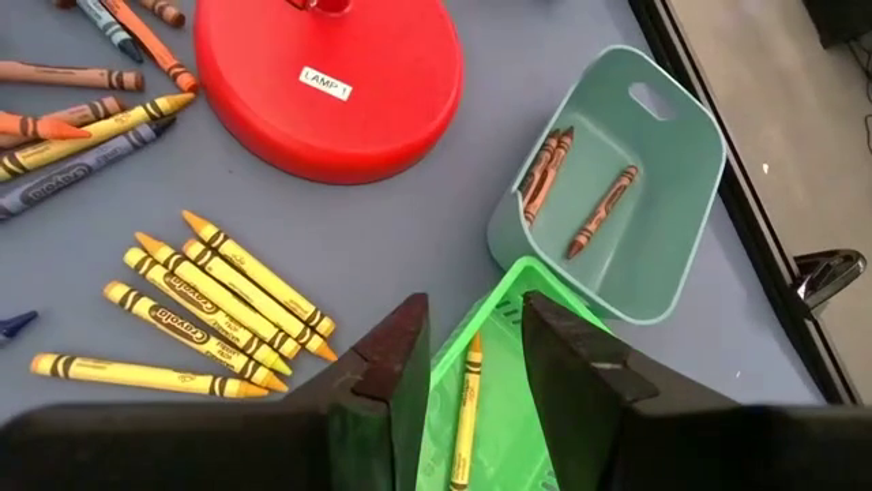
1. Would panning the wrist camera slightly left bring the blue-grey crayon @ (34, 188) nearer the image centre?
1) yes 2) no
1)
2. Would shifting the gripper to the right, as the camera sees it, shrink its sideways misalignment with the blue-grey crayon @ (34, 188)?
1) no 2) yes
1)
